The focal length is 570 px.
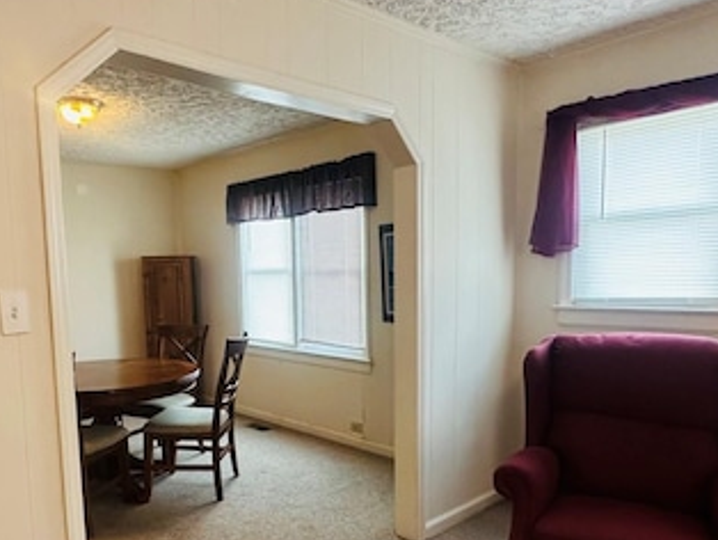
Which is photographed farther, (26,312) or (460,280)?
(460,280)

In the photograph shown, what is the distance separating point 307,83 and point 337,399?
2.87 meters

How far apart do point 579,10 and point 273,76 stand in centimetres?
151

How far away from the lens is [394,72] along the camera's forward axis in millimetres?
2739

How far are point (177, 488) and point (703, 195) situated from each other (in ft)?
10.9

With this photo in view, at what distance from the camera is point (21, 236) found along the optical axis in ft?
5.01

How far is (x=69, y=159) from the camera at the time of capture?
4917 mm

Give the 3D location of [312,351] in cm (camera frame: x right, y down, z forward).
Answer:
(-44, 72, 477)

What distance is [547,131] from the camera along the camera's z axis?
338cm

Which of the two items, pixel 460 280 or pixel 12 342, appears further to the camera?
pixel 460 280

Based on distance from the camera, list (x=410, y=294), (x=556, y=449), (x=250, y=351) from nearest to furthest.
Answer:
(x=556, y=449)
(x=410, y=294)
(x=250, y=351)

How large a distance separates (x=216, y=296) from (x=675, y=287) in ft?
12.7

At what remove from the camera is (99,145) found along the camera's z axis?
4503 millimetres

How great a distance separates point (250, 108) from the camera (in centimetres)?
386

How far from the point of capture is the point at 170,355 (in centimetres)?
471

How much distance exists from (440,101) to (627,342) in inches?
55.9

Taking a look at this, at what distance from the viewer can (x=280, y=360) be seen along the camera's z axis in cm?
501

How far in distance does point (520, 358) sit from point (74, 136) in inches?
140

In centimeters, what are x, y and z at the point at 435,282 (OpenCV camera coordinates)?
(35, 9, 297)

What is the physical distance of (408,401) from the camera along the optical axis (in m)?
2.90

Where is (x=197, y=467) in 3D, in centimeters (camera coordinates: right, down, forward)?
(-103, 126, 336)

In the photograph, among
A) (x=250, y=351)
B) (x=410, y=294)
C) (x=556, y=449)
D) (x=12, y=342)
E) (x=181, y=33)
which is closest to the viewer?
(x=12, y=342)
